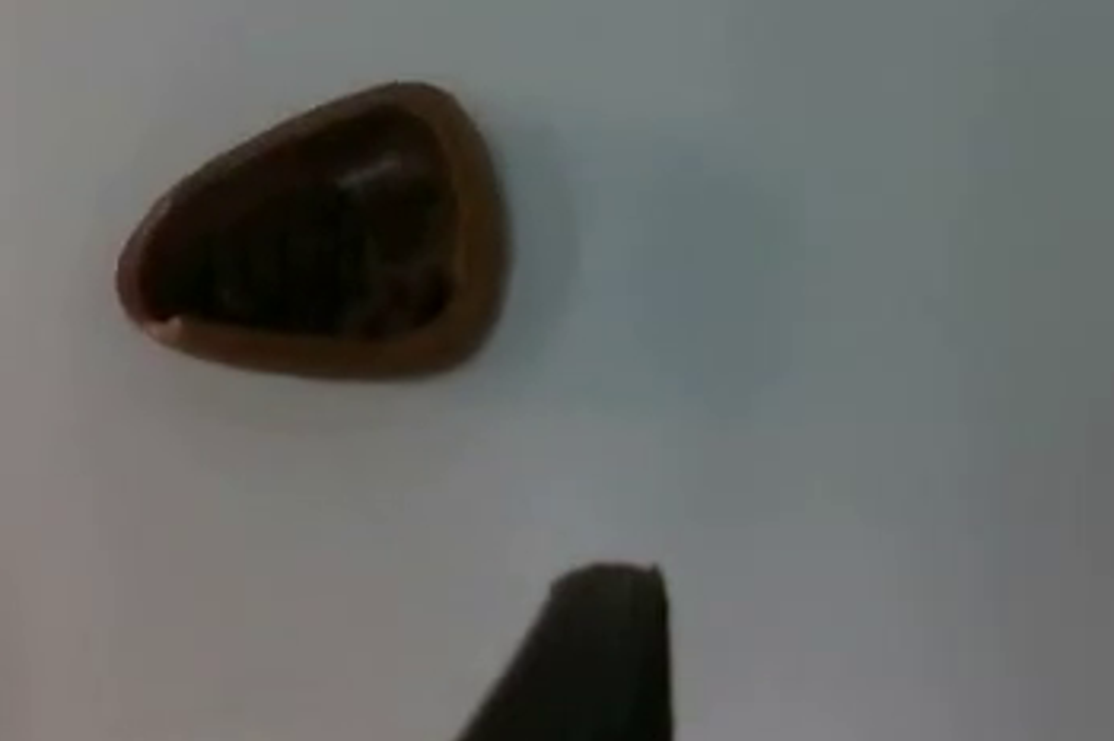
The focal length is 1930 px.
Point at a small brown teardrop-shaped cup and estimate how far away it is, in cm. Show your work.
Position in the image: (332, 252)
Opposite edges: (118, 265), (500, 217)
Size in the image = sqrt((500 - 118)**2 + (265 - 217)**2) = 385 px
Real size ~ 9.5 cm
Depth = focal length * real size / size in the image = 1930 * 9.5 / 385 = 47.6 cm
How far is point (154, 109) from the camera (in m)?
0.522
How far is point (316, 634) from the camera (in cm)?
46.5
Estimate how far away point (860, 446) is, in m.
0.471
